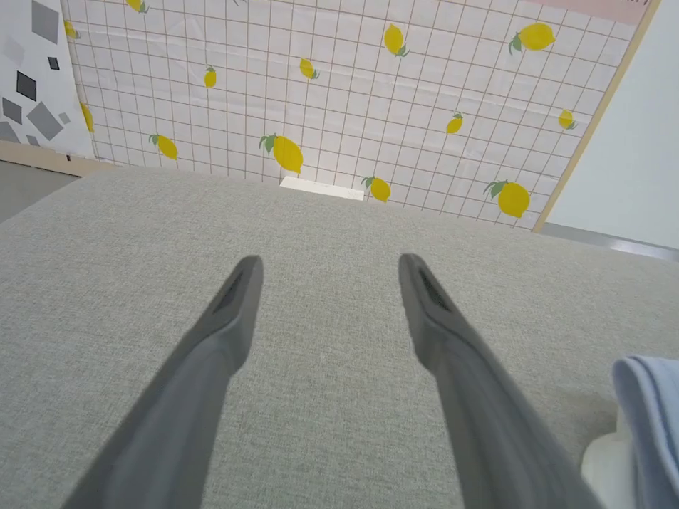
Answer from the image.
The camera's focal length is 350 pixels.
> If I'm looking through this camera, how far away is the lemon-print panel at x=325, y=91? Give it in cm.
79.6
> Estimate how far the point at x=449, y=58 lies from the lemon-print panel at x=325, y=91 in the physical scene. Give it in cm.
27.7
> Check the photo: how much farther is the point at x=449, y=58 than the point at x=161, y=450? Give it in cm.
67.6
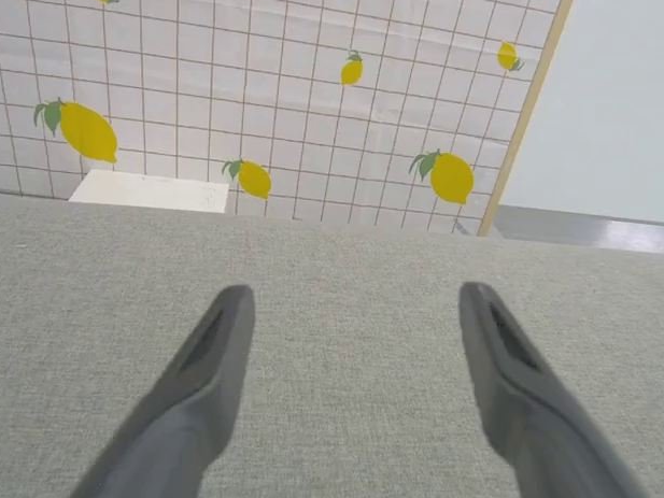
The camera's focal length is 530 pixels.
> If I'm looking through this camera, how far away is the point at x=338, y=404? Give it in cm.
22.7
> Estimate how far the lemon-print wall at x=165, y=38 lies from the point at x=41, y=385 in the physical scene. Give it in cm.
65.3
> Check the photo: how much farther is the lemon-print wall at x=165, y=38 than the point at x=41, y=385? Give it in cm.
53.5
